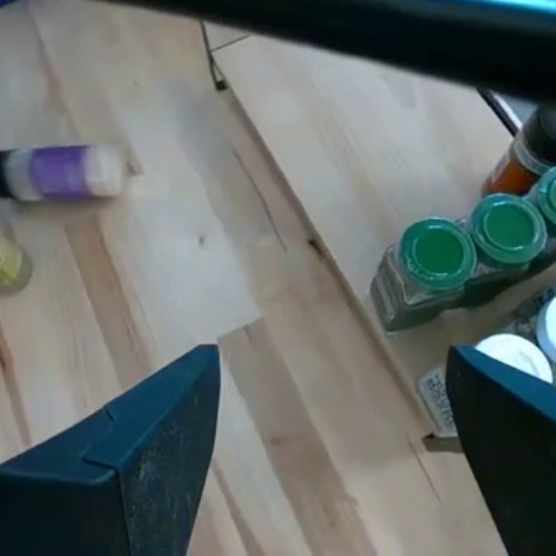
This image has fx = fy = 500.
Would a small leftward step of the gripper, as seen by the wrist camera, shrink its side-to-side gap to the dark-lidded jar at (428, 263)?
No.
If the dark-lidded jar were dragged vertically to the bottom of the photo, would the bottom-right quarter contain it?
Yes.
